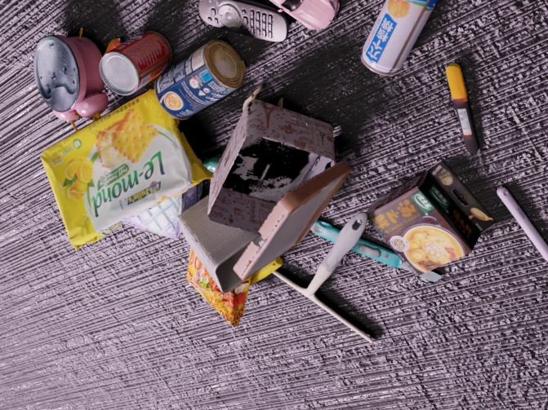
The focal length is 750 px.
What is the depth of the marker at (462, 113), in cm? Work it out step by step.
Edges: (452, 62), (471, 154)
Physical span across the view ~ 11.5 cm
Span in the image = sqrt((471 - 452)**2 + (154 - 62)**2) = 94 px
Distance from the camera = focal length * physical span / span in the image = 750 * 11.5 / 94 = 91.8 cm
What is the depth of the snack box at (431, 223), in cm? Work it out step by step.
Edges: (402, 183), (464, 256)
Physical span across the view ~ 12.7 cm
Span in the image = sqrt((464 - 402)**2 + (256 - 183)**2) = 96 px
Distance from the camera = focal length * physical span / span in the image = 750 * 12.7 / 96 = 99.2 cm
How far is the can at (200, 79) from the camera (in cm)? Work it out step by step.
Edges: (162, 106), (238, 54)
Physical span across the view ~ 12.9 cm
Span in the image = sqrt((238 - 162)**2 + (106 - 54)**2) = 92 px
Distance from the camera = focal length * physical span / span in the image = 750 * 12.9 / 92 = 105.2 cm
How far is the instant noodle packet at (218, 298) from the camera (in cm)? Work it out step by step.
Edges: (190, 249), (237, 325)
Physical span across the view ~ 14.4 cm
Span in the image = sqrt((237 - 190)**2 + (325 - 249)**2) = 89 px
Distance from the camera = focal length * physical span / span in the image = 750 * 14.4 / 89 = 121.3 cm
